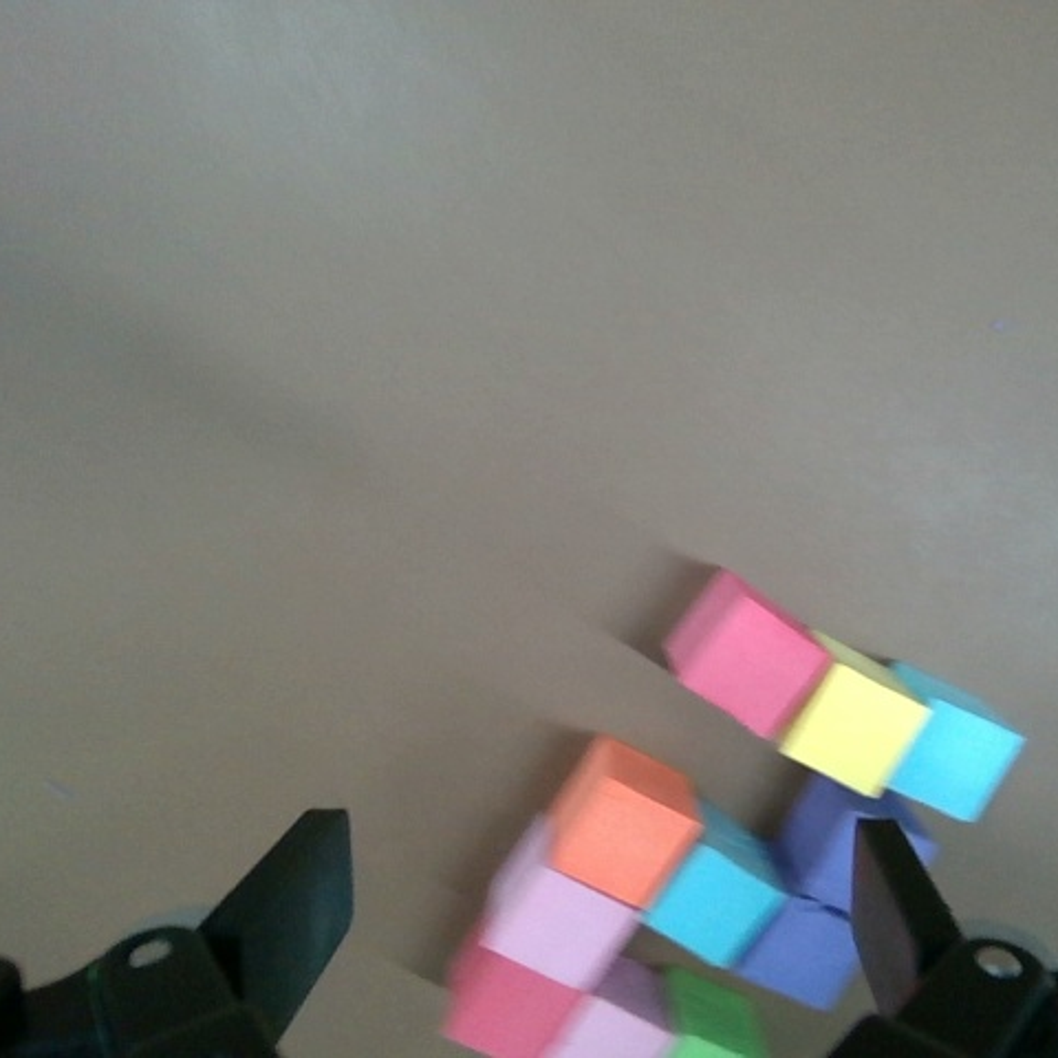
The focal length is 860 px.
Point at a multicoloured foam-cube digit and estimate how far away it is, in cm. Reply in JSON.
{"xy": [854, 732], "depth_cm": 45.8}
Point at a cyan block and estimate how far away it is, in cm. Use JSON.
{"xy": [726, 893], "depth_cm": 48.0}
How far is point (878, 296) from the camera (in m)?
0.48
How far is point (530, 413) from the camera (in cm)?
47.3
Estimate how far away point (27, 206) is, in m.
0.43
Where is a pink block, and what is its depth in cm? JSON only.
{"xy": [741, 651], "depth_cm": 45.1}
